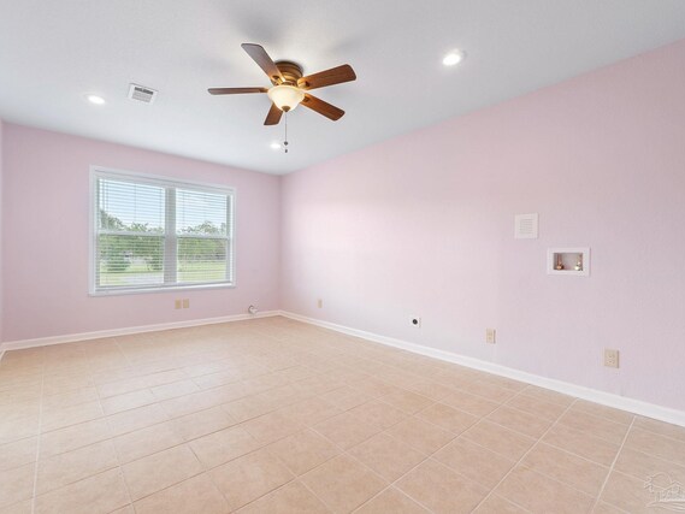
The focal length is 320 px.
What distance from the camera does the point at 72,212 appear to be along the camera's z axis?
3.82m

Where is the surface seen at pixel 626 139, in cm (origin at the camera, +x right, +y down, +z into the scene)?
(204, -85, 245)

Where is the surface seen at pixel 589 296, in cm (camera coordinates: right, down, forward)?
(190, 31, 262)

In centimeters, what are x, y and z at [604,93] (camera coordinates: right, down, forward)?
(195, -122, 254)

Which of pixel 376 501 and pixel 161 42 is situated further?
pixel 161 42

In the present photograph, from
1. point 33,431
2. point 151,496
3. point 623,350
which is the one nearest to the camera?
point 151,496

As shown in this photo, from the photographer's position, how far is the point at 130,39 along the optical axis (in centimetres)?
211

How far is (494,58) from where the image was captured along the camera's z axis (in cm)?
239

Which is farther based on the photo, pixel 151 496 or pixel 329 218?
pixel 329 218

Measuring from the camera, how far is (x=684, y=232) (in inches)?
88.6

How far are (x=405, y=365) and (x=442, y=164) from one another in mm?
2141

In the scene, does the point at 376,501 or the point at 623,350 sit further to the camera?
the point at 623,350

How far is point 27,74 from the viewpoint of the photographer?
8.12 feet

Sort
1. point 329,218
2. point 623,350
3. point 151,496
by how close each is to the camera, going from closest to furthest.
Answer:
point 151,496 < point 623,350 < point 329,218

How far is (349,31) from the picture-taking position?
2079 millimetres

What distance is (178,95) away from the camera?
2852 mm

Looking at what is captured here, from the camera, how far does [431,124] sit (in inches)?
141

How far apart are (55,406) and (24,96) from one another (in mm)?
2747

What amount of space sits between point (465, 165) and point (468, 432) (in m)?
2.44

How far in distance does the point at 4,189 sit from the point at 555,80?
5494 mm

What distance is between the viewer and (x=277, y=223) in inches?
230

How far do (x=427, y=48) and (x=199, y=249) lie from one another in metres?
4.09

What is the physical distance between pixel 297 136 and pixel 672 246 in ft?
11.3
